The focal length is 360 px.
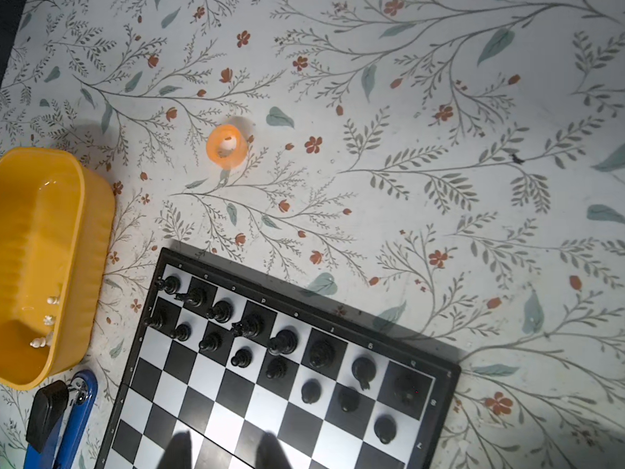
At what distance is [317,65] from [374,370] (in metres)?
0.27

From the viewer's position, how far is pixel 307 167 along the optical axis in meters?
0.35

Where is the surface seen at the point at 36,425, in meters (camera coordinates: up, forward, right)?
(-0.185, 0.309, -0.282)

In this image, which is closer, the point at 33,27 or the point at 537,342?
the point at 537,342

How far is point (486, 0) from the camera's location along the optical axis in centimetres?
34.5

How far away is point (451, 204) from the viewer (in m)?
0.33

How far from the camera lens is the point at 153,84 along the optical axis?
404mm

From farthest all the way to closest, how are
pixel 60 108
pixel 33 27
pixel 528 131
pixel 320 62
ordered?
pixel 33 27 → pixel 60 108 → pixel 320 62 → pixel 528 131

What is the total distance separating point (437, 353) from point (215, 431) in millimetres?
201

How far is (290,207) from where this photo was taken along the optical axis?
0.35 m

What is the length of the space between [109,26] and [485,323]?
518 mm

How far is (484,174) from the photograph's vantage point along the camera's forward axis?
32.6 centimetres

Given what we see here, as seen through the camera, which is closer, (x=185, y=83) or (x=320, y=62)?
(x=320, y=62)

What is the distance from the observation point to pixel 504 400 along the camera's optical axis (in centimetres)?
30.0

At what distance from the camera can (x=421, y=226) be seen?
0.33 meters

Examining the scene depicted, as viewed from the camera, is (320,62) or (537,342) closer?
(537,342)

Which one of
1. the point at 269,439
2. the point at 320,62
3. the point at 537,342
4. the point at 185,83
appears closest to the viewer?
the point at 269,439

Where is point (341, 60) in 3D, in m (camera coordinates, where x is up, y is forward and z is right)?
(0.153, 0.362, 0.022)

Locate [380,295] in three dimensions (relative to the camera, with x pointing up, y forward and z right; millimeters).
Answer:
(-49, 325, 52)

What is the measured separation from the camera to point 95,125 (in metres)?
0.41

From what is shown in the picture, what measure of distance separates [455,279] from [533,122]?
0.12 metres

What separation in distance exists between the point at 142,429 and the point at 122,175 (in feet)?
0.88

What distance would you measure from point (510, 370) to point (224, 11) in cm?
41.5
